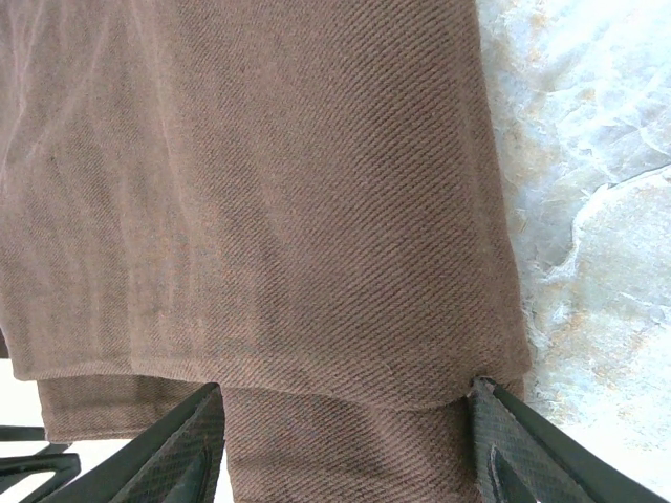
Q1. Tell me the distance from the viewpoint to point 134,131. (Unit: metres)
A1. 0.170 m

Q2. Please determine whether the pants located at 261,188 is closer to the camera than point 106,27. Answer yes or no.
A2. yes

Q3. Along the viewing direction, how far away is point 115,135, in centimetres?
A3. 17.6 cm

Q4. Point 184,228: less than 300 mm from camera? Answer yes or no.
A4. yes

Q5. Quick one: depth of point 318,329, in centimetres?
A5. 10.7 cm

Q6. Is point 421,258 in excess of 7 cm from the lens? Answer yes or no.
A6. yes

